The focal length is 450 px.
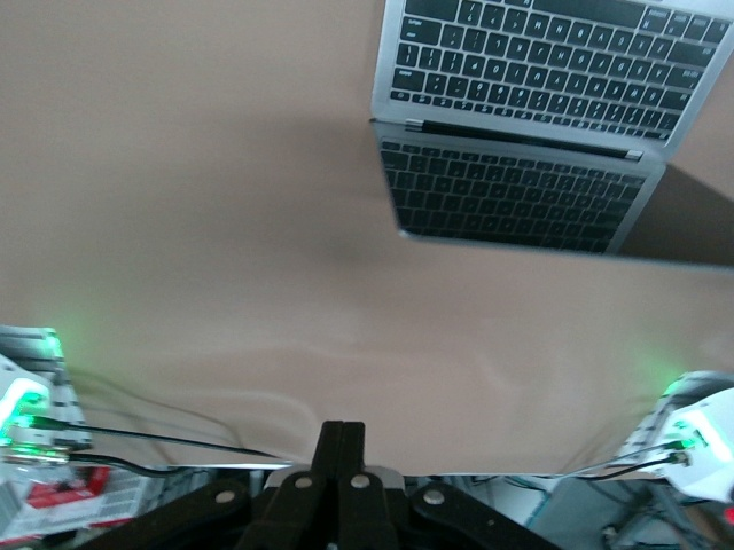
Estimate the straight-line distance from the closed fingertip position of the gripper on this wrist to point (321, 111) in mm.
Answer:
303

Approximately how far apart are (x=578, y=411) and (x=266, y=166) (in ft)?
1.87

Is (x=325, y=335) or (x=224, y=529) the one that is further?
(x=325, y=335)

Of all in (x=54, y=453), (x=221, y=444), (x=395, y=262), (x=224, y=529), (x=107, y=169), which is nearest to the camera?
(x=224, y=529)

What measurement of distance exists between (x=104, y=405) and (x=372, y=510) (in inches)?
22.85

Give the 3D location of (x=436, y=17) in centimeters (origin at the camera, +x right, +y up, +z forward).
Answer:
(5.2, 20.5, 34.5)

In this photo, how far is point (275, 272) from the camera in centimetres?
47.1

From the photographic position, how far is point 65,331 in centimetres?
49.1

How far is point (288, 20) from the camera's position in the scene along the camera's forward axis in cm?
34.1

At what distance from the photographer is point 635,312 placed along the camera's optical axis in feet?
1.82

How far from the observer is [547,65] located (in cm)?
37.4

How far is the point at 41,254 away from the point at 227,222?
18.8 centimetres

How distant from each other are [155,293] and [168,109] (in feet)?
0.65

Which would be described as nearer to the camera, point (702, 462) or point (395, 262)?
point (395, 262)

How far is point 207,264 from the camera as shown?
45.8 centimetres

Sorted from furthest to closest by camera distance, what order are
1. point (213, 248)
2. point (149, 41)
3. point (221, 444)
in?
point (221, 444) → point (213, 248) → point (149, 41)

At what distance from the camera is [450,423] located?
2.124ft

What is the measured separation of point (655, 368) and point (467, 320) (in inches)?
12.15

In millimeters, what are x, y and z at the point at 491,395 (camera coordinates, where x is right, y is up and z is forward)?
(169, -162, 621)

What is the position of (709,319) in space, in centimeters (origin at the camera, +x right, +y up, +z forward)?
(44.3, -5.1, 57.6)

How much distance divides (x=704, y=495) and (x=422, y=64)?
752 mm

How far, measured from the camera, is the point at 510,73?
1.228 ft

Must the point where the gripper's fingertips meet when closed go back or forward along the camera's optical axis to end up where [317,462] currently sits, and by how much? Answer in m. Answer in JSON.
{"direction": "back", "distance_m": 0.034}

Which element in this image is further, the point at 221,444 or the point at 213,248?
the point at 221,444

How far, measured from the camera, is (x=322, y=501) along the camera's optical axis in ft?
0.37

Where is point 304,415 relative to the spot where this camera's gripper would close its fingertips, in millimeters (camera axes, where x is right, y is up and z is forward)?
(-80, -122, 440)

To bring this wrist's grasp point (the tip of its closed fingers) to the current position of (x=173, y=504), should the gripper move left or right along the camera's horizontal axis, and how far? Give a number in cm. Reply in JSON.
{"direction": "left", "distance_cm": 3.7}
